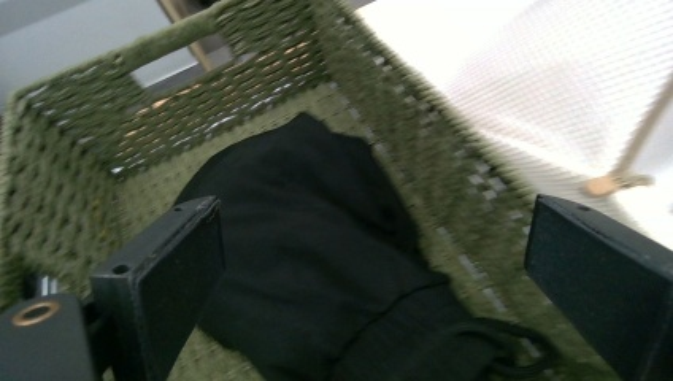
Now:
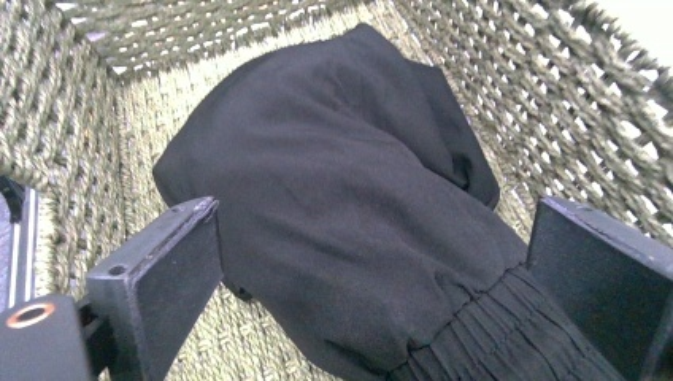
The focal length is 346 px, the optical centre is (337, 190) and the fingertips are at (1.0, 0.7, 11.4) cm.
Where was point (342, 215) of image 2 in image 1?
[279, 270]
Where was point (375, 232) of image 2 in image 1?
[302, 280]
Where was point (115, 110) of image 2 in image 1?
[115, 203]
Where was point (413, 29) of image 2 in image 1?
[351, 104]
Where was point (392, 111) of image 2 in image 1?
[327, 180]
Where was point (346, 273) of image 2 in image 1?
[281, 313]
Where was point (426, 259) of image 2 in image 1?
[338, 294]
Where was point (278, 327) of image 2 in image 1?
[255, 368]
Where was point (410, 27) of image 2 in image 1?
[349, 103]
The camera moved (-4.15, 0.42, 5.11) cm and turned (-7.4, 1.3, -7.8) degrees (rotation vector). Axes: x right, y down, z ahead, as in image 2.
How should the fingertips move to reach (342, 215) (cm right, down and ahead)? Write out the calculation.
Same point in image 1: (279, 270)
Lens distortion: small
Without the rotation = (279, 270) rotated by (7.4, -1.3, 7.8) degrees = (265, 215)
Shift in x = 265 − 342 = -77 px
Pixels from centre = 265 − 337 = -72 px
Depth = (focal length × move right − pixels from centre × move ahead) ÷ shift = (346 × (-4.15) − (-72) × 5.11) ÷ (-77) = (-1435.9 − (-367.92)) ÷ (-77) = -1067.98 ÷ (-77) = 13.9 cm
Right of the camera = (x − centre x) × depth ÷ focal length = (342 − 337) × 13.9 ÷ 346 = 0.2 cm
Down from the camera = (y − centre y) × depth ÷ focal length = (215 − 190) × 13.9 ÷ 346 = 1.0 cm
From the fingertips = (right, down, depth) − fingertips = (0.2, 1.0, 13.9) − (1.0, 0.7, 11.4) = (-0.8, 0.3, 2.5) cm
Between the fingers? no
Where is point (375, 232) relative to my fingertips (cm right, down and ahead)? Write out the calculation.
Same point in image 1: (302, 280)
Lens distortion: small
Without the rotation = (302, 280) rotated by (7.4, -1.3, 7.8) degrees = (286, 228)
Shift in x = 286 − 375 = -89 px
Pixels from centre = 286 − 337 = -51 px
Depth = (focal length × move right − pixels from centre × move ahead) ÷ shift = (346 × (-4.15) − (-51) × 5.11) ÷ (-89) = (-1435.9 − (-260.61)) ÷ (-89) = -1175.29 ÷ (-89) = 13.2 cm
Right of the camera = (x − centre x) × depth ÷ focal length = (375 − 337) × 13.2 ÷ 346 = 1.4 cm
Down from the camera = (y − centre y) × depth ÷ focal length = (232 − 190) × 13.2 ÷ 346 = 1.6 cm
From the fingertips = (right, down, depth) − fingertips = (1.4, 1.6, 13.2) − (1.0, 0.7, 11.4) = (0.4, 0.9, 1.8) cm
Between the fingers? no
